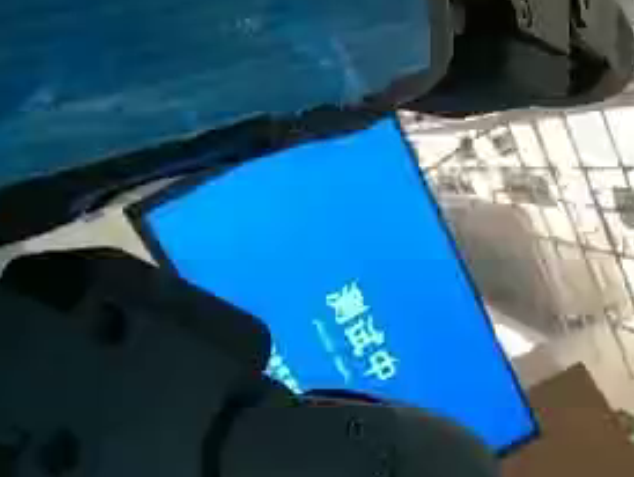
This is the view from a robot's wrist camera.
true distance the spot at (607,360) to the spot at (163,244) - 4.74 metres
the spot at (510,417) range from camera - 1.29 metres
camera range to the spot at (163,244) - 1.14 metres
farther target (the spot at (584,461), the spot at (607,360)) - The spot at (607,360)
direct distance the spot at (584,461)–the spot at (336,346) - 3.08 metres
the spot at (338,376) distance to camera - 1.20 metres
